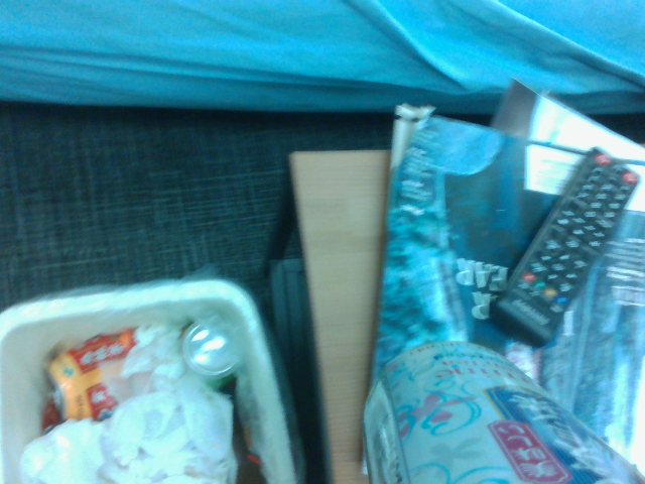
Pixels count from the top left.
[INFO] front-most of the spot at 565,281, the spot at 254,316: the spot at 565,281
[INFO] foreground pick, the spot at 309,190 vs the spot at 90,360: the spot at 309,190
[INFO] measured depth of the spot at 173,144: 40.5 inches
[INFO] Euclidean the spot at 565,281–the spot at 309,190: 7.9 inches
